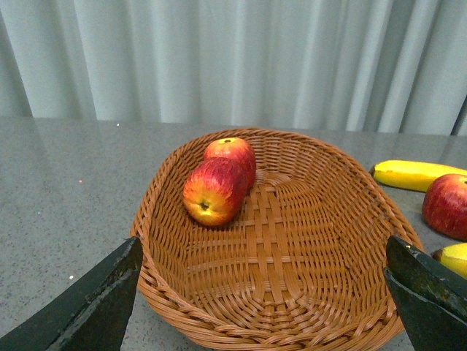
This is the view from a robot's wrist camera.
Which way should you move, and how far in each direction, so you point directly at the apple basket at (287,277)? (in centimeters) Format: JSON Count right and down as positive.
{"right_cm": 4.1, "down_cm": 14.2}
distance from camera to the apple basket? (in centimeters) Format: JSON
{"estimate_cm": 26.7}
